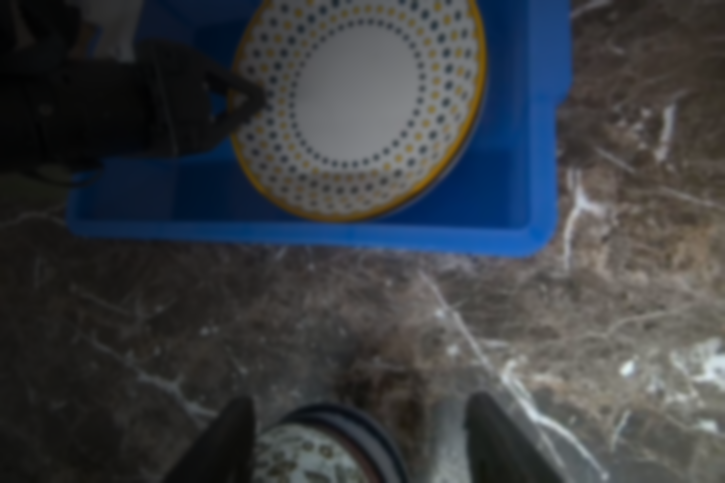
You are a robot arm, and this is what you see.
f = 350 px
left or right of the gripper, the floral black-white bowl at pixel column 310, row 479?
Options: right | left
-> left
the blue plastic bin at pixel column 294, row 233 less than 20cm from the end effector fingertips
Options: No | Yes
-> Yes
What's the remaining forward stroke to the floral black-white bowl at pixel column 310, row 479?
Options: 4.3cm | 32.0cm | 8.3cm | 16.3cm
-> 8.3cm
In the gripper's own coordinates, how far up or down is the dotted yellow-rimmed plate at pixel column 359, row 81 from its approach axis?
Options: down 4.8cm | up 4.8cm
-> up 4.8cm
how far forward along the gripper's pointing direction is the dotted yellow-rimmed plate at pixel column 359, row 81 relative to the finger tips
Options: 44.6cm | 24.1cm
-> 24.1cm
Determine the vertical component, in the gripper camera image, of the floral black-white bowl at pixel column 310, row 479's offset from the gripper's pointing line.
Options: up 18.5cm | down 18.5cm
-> down 18.5cm
